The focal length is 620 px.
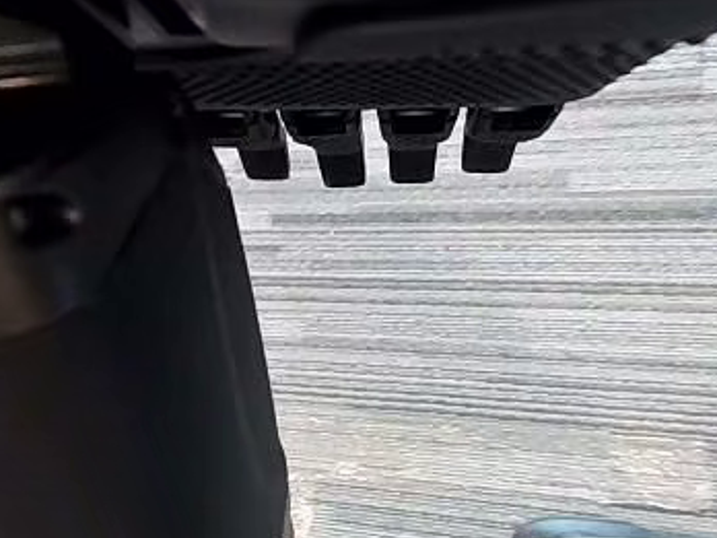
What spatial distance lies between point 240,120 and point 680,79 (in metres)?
0.615

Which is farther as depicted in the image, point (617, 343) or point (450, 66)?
point (617, 343)

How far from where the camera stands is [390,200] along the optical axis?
0.627m

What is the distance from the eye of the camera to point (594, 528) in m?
0.515

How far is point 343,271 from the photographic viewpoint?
0.623m

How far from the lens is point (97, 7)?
0.043 metres

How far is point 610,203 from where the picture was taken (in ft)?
1.880

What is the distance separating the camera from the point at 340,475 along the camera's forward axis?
0.576m

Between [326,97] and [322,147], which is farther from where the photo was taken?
[322,147]

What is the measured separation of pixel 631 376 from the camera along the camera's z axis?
0.536 m

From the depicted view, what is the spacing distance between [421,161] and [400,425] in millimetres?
446

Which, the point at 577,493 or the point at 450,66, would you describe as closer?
the point at 450,66

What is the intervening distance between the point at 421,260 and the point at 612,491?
0.257 meters

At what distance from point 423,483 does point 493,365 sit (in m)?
0.122

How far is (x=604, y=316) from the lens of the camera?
55.2 centimetres

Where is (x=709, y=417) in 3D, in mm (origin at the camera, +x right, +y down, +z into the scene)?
(287, 121, 515)

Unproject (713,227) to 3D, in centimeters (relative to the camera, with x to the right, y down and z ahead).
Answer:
(30.9, -3.6, 54.6)

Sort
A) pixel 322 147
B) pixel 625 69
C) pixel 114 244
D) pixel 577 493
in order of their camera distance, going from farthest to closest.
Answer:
pixel 577 493, pixel 322 147, pixel 625 69, pixel 114 244

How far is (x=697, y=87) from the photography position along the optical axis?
576mm

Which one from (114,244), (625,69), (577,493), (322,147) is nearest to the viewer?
(114,244)

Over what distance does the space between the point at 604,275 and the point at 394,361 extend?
0.206 metres

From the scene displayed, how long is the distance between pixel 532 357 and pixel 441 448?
115mm

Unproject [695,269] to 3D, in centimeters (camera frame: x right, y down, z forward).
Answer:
(29.1, 0.0, 54.3)
